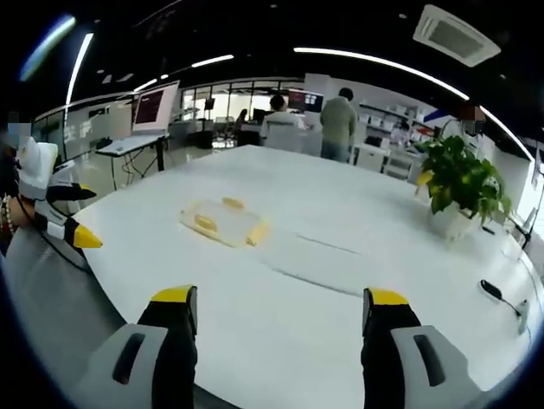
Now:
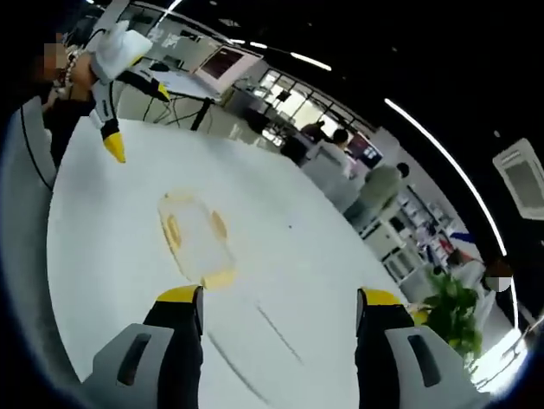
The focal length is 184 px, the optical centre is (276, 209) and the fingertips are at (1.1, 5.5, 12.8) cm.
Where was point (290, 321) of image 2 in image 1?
[329, 233]
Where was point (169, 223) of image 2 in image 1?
[198, 222]
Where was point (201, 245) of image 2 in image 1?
[229, 222]
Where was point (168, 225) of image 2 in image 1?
[197, 223]
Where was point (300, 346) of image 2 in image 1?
[350, 245]
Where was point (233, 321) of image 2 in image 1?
[287, 252]
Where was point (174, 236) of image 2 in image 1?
[208, 227]
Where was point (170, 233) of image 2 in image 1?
[203, 227]
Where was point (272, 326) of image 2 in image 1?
[318, 242]
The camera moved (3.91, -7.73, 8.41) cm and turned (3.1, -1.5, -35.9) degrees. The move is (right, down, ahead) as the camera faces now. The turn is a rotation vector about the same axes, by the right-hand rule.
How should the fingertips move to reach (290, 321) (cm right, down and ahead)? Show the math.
Match in image 1: (329, 233)
Lens distortion: too large to triangulate
Depth ≈ 30.0 cm
Right of the camera ≈ 2.7 cm
Down from the camera ≈ 21.0 cm
Offset = (right, down, depth) - fingertips = (2.7, 21.0, 30.0) - (1.1, 5.5, 12.8) = (1.6, 15.5, 17.2) cm
Between the fingers? no
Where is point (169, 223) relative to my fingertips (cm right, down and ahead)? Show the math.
Match in image 1: (198, 222)
Lens distortion: too large to triangulate
Depth ≈ 27.0 cm
Right of the camera ≈ -17.9 cm
Down from the camera ≈ 2.4 cm
Offset = (right, down, depth) - fingertips = (-17.9, 2.4, 27.0) - (1.1, 5.5, 12.8) = (-19.0, -3.1, 14.2) cm
Between the fingers? no
